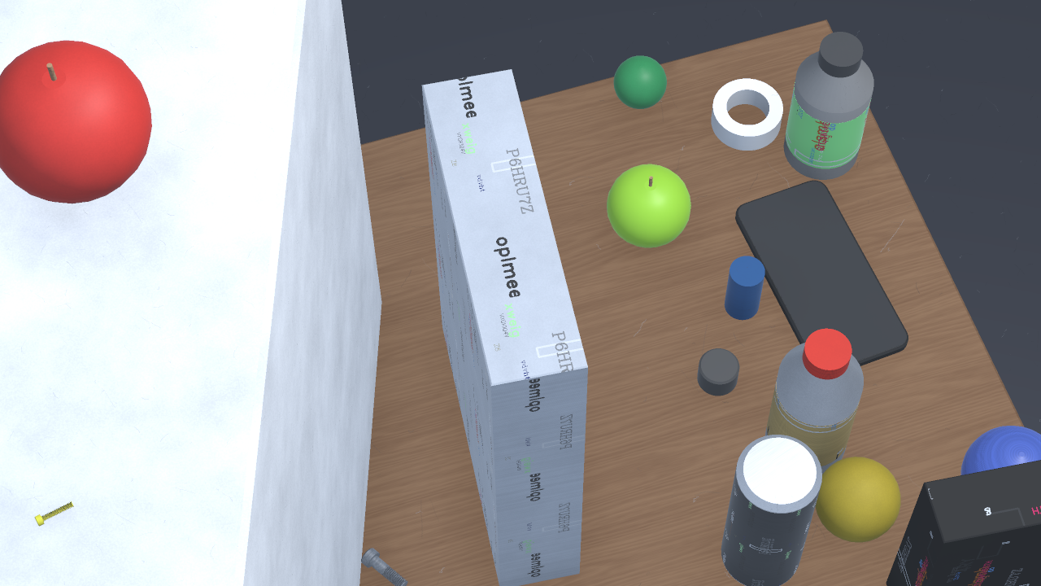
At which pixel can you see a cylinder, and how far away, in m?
[718,372], 1.464 m

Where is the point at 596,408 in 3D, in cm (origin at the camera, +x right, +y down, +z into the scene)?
(5.3, 8.1, 147.4)

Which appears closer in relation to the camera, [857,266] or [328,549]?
[328,549]

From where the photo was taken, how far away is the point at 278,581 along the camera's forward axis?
3.325 feet

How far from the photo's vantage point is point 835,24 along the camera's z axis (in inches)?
99.25

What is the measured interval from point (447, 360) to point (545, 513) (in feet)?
0.69

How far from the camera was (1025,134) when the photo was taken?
2441mm

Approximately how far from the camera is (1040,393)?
2.28m

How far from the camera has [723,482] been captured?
1.45 meters

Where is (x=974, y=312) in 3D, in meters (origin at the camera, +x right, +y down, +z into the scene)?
(0.499, 0.022, 2.326)

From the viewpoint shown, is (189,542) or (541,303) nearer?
(189,542)

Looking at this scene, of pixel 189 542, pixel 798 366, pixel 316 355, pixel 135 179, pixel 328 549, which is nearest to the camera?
pixel 189 542

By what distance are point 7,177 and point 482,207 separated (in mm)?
317

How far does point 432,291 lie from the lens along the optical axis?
4.990 ft

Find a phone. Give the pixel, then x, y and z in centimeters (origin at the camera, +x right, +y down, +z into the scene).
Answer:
[821, 270], at (21.5, -1.6, 151.7)

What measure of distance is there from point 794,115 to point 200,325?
2.204 feet

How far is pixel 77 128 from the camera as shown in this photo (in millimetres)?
945

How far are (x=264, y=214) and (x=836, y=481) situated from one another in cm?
53.7

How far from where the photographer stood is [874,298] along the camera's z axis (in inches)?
59.28
